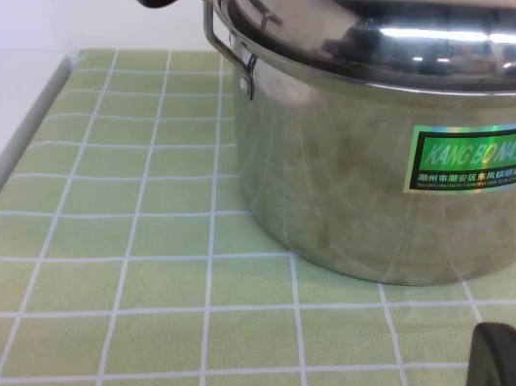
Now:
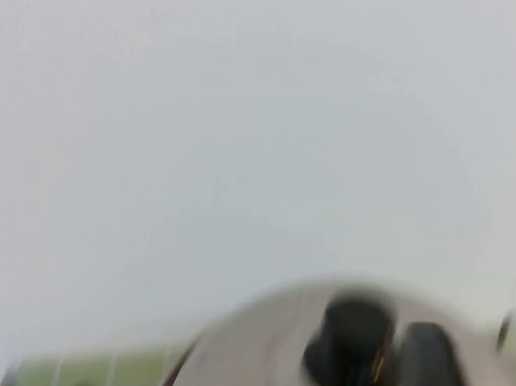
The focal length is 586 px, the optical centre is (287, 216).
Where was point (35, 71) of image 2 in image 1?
out of view
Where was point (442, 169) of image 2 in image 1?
out of view
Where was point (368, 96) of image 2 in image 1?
out of view
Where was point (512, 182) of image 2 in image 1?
out of view
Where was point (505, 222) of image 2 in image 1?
out of view
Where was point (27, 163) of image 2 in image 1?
out of view
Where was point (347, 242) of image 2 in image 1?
out of view
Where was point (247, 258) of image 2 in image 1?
out of view
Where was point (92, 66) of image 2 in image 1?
out of view
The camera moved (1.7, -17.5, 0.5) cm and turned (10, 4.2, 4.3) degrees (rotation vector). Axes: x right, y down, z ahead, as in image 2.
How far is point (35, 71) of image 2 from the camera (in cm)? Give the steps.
In image 1: out of view, so can't triangulate
Depth by eye ≈ 40.1 cm
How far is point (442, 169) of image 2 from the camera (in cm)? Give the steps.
In image 1: out of view, so can't triangulate
Depth by eye ≈ 49.3 cm
